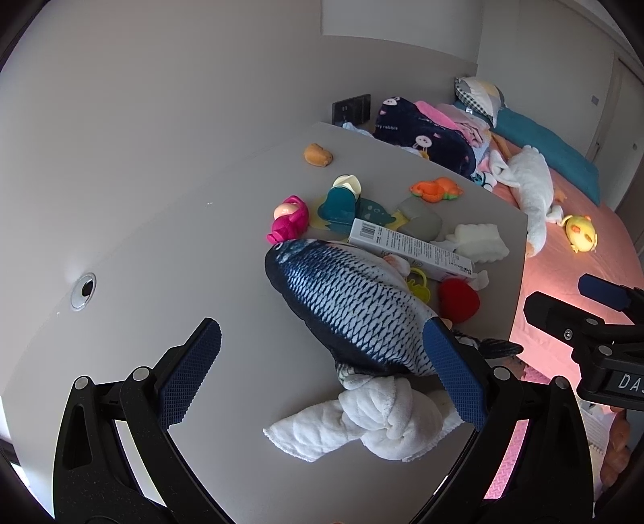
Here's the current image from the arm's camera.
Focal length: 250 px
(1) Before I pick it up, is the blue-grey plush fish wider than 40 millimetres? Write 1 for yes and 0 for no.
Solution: 1
